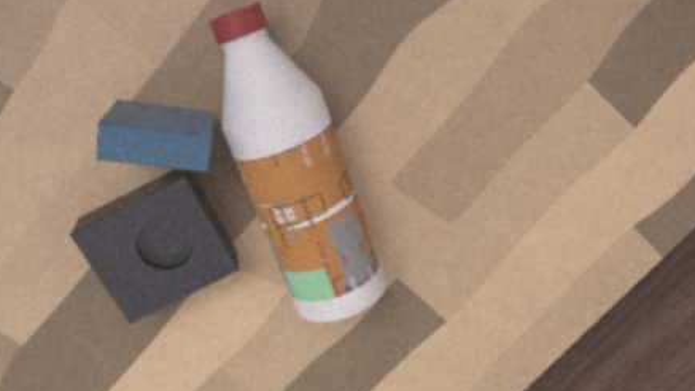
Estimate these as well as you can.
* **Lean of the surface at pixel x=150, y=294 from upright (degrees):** 90 deg
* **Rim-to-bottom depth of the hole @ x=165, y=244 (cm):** 0.7 cm
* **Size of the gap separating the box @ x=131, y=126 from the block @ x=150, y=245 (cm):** 1.5 cm
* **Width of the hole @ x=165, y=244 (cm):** 3.4 cm
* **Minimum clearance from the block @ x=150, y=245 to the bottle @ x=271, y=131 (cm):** 2.4 cm
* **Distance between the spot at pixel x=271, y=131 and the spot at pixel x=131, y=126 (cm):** 7.3 cm
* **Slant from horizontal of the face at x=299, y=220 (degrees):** 15 deg
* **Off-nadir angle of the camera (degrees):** 21 deg
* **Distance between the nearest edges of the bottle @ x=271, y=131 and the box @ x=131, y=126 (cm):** 0.5 cm
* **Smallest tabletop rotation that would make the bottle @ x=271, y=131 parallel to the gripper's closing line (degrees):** 69 deg
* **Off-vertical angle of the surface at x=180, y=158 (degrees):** 90 deg
